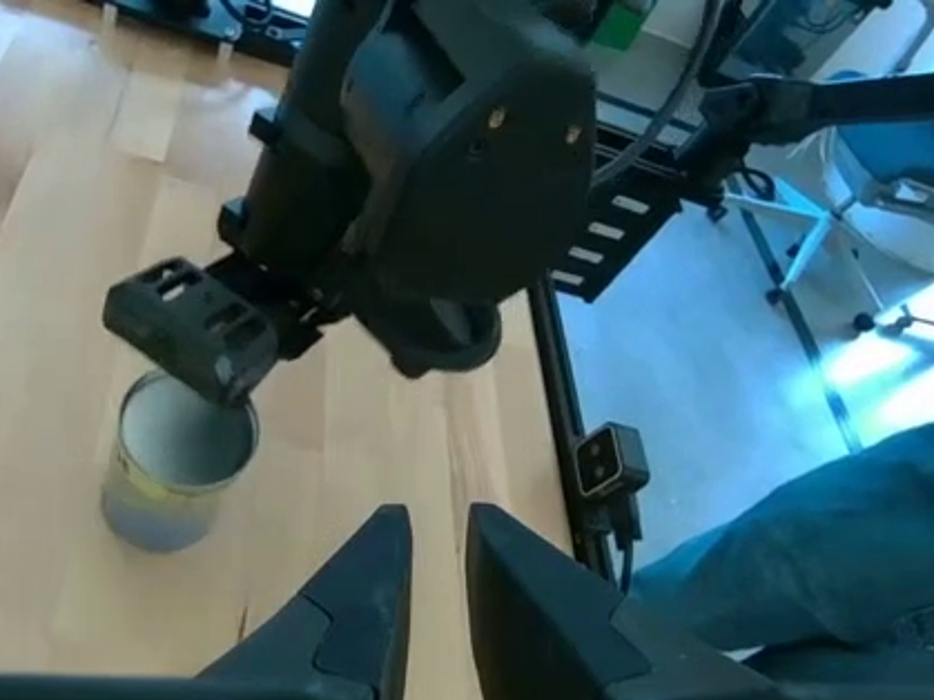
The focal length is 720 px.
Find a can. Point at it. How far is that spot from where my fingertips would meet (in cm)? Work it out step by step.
Where the fingertips would meet: at (432, 535), depth ≈ 11.0 cm
Can: at (188, 438), depth ≈ 35.0 cm
Ahead = object depth - fingertip depth = 35.0 - 11.0 = 24.0 cm
Right of the fingertips ≈ -9.6 cm
Down from the fingertips ≈ -0.5 cm
Total distance = √(ahead² + right² + down²) = √(24.0² + (-9.6)² + (-0.5)²) = 25.9 cm
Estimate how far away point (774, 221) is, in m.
2.757
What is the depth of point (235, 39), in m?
0.685
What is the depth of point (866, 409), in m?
2.308
